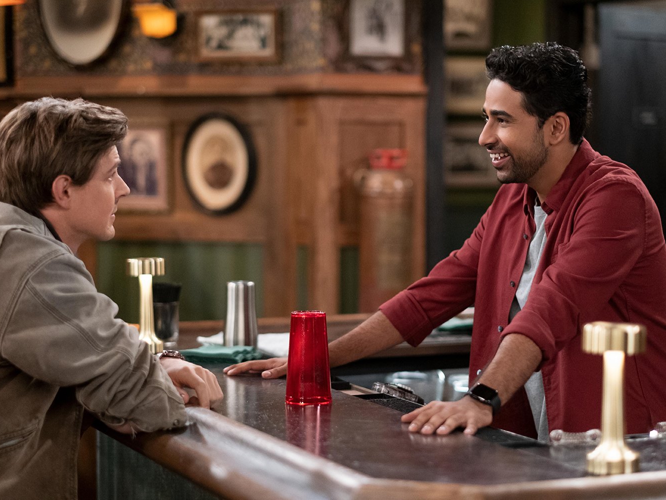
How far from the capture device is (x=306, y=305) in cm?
1293

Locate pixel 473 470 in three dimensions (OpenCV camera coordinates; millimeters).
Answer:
(223, 350, 2918)

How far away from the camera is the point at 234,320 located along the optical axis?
5.35m

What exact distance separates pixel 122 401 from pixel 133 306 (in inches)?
407

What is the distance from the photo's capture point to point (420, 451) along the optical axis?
317cm

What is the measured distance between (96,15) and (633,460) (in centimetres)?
1094

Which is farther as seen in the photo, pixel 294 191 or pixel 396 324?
pixel 294 191

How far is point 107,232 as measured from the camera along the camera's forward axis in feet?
12.8

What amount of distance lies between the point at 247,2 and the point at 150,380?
385 inches

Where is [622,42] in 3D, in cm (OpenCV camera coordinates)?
(204, -146, 1297)

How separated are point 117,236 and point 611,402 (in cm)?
1086

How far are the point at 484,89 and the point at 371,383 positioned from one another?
9.58 meters

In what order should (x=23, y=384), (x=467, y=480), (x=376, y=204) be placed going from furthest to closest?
(x=376, y=204), (x=23, y=384), (x=467, y=480)

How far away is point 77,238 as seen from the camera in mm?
3833

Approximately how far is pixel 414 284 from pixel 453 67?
34.0 ft

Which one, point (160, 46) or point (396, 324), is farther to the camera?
point (160, 46)

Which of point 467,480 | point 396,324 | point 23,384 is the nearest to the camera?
point 467,480

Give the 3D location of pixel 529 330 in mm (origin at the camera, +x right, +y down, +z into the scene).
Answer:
(410, 167, 3842)

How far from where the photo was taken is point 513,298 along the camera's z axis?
477 cm

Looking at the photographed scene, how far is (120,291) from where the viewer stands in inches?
543

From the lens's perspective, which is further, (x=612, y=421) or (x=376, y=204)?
(x=376, y=204)

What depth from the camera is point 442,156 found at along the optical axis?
43.2 ft

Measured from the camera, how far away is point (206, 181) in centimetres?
1355
